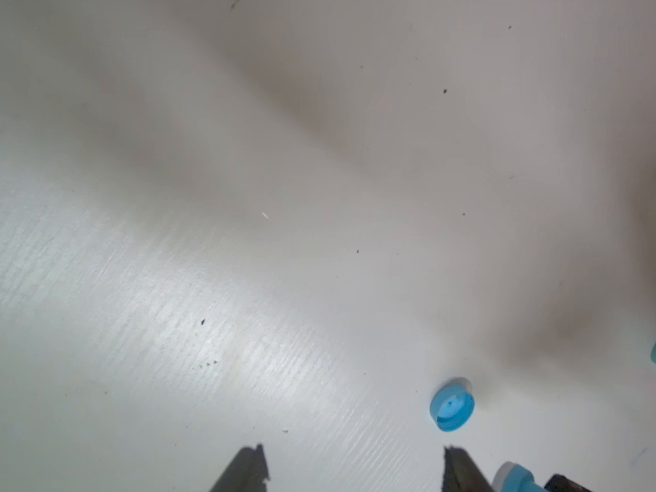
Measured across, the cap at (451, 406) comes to 2.7 cm.
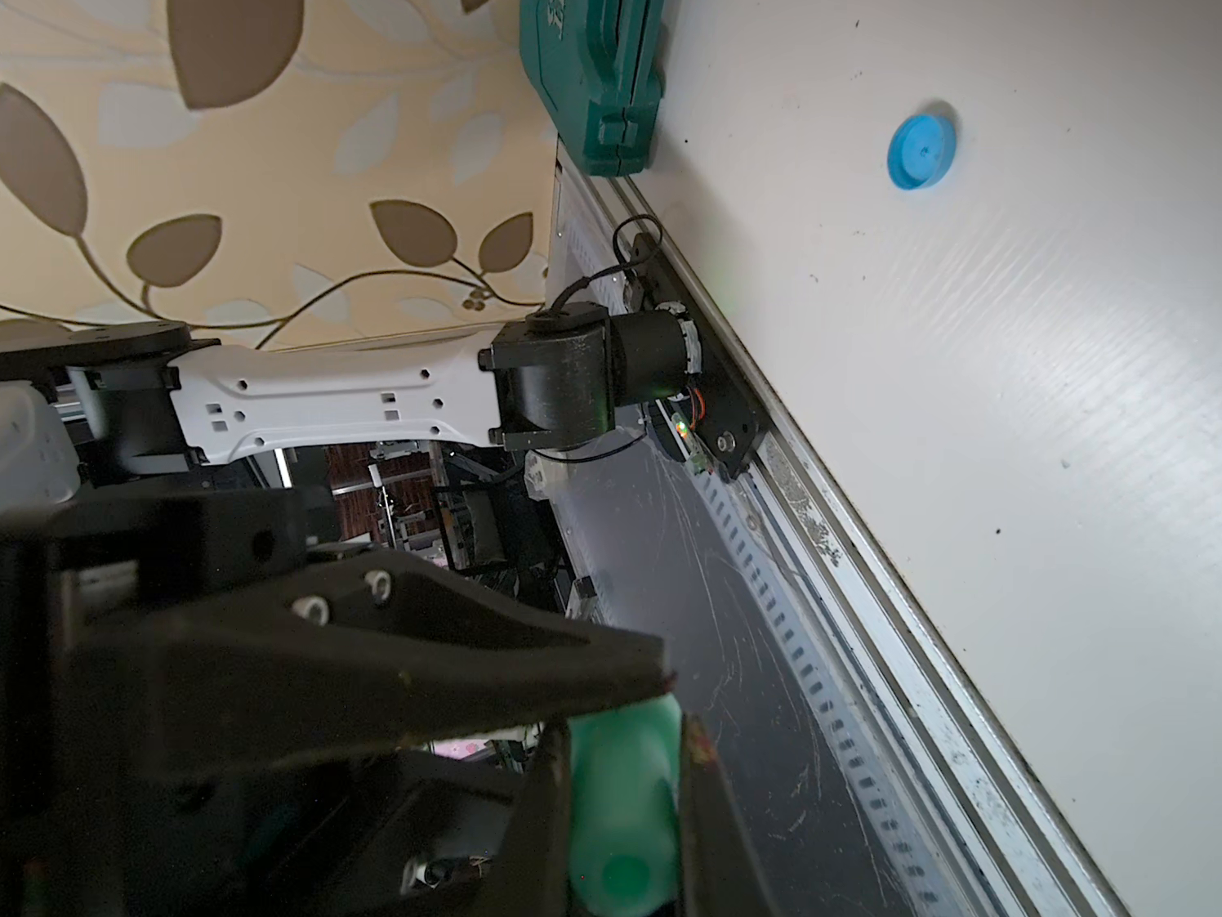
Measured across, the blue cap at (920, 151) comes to 2.5 cm.
